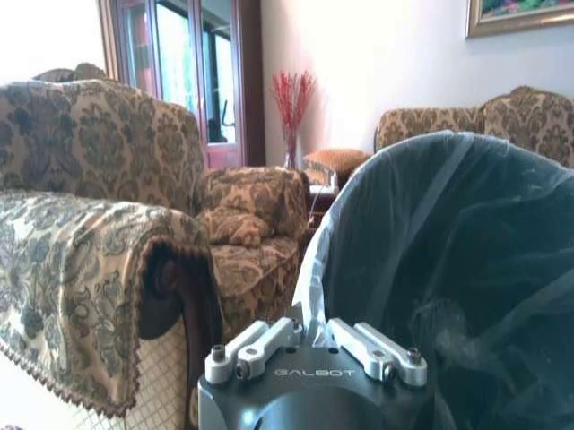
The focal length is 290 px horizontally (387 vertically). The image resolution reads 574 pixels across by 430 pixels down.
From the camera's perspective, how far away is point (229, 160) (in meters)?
2.70

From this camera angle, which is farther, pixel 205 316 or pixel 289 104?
pixel 289 104

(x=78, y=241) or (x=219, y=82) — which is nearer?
(x=78, y=241)

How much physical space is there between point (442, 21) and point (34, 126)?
2.65 meters

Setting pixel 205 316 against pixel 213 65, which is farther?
pixel 213 65

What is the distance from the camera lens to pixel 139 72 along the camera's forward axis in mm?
3019

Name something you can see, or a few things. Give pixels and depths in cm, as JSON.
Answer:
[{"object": "trash bin", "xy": [448, 269], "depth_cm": 25.0}]

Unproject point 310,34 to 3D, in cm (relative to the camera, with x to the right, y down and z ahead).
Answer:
(18.7, -125.3, 268.6)

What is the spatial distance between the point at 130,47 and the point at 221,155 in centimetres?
137.6

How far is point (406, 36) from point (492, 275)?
2.60 m

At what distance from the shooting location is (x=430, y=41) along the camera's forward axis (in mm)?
2369

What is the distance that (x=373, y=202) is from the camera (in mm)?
214

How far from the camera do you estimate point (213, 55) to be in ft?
8.79

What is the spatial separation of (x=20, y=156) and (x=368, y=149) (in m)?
2.33

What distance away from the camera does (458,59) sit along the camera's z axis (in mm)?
2321

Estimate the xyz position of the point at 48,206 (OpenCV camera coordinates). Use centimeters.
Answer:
(-60.0, -1.6, 71.9)

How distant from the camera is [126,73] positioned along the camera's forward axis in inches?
119.49

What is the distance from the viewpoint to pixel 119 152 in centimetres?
118.1
